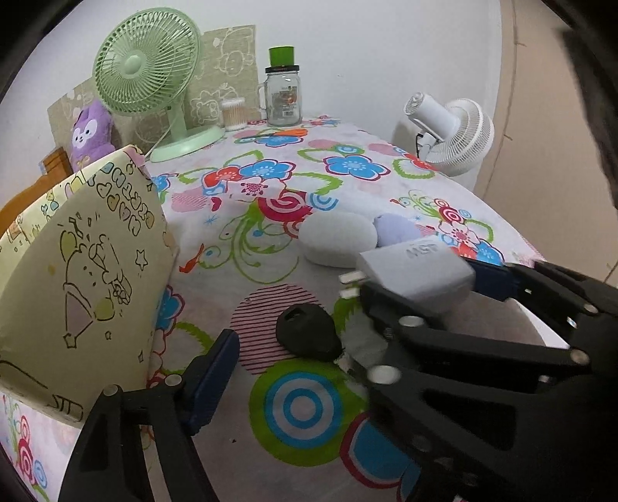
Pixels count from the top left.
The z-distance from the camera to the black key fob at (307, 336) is 0.12 m.
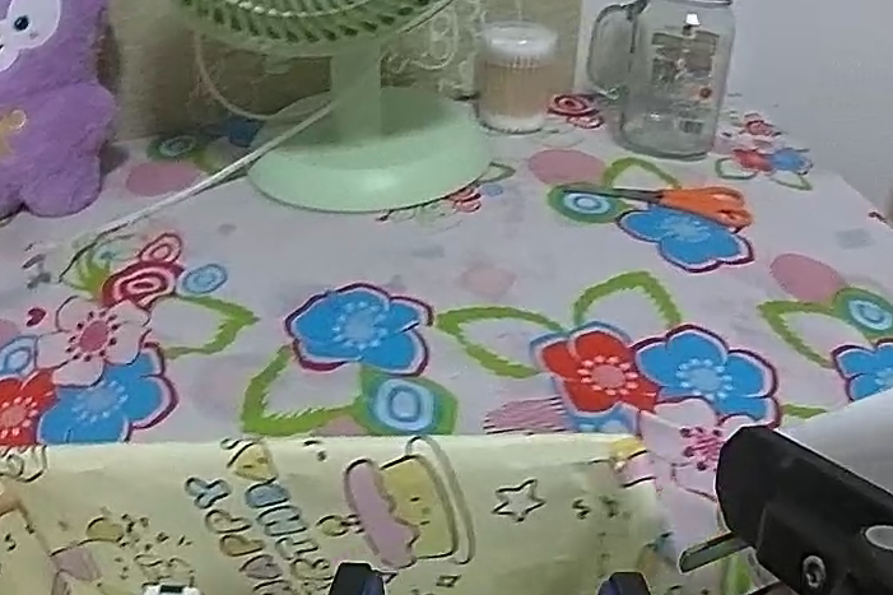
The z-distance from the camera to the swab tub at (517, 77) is 0.56 m.
